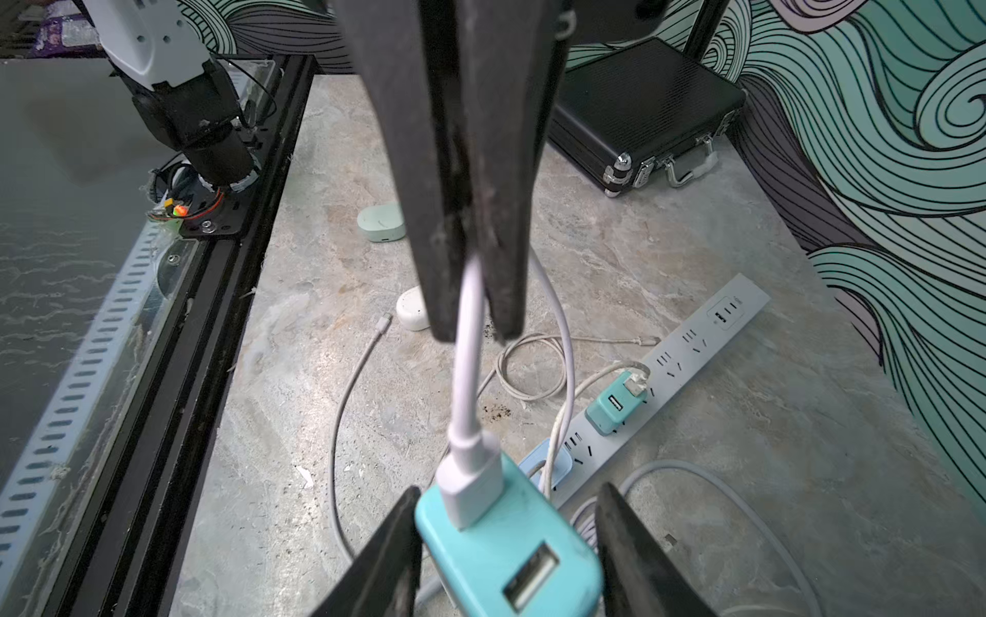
1. Which direction should a lid resting on the teal charger block seen at (518, 564) be shifted in the image to cover the power strip seen at (714, 324) instead, right or left?
right
2. Suppose the power strip seen at (714, 324) is pushed on its left side, camera view. Does it slide toward the teal charger block seen at (518, 564)?
no
